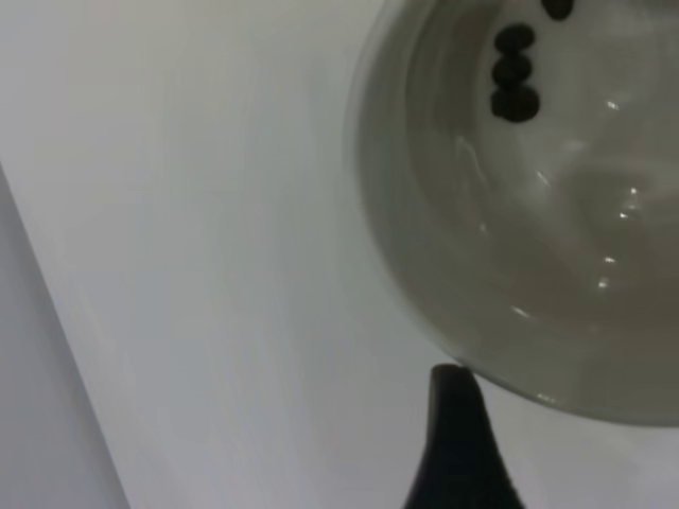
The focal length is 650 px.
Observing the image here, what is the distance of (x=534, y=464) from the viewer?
0.234 meters

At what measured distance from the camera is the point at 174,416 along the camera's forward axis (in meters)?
0.322

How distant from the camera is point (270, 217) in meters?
0.244

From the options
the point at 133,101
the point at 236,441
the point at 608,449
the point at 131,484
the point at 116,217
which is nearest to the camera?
the point at 608,449

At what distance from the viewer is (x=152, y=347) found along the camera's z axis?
0.308 meters

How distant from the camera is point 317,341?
10.20 inches

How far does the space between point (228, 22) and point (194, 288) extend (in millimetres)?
112

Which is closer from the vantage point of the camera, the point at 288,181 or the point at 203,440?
the point at 288,181

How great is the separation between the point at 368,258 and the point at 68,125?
5.56 inches

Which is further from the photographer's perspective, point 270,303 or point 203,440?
point 203,440

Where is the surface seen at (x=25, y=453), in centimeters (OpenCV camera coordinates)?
(-19.3, 11.5, 39.5)

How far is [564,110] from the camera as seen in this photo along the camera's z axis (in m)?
0.178

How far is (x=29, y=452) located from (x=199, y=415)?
0.495ft

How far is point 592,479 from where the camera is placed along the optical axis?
0.226 metres

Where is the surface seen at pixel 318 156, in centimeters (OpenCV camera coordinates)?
(-1.0, -3.7, 22.4)

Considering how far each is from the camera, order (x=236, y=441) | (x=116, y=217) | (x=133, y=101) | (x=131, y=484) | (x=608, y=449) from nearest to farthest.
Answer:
(x=608, y=449) → (x=133, y=101) → (x=116, y=217) → (x=236, y=441) → (x=131, y=484)

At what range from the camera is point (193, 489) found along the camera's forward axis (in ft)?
1.112

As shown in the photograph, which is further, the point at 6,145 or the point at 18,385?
the point at 18,385

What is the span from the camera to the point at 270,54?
0.217 m

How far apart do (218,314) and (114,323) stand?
67 millimetres

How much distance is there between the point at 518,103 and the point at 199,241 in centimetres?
14.1

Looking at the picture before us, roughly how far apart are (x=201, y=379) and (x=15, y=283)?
0.115 metres

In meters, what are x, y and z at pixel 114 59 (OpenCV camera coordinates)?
(-0.088, -0.076, 0.247)
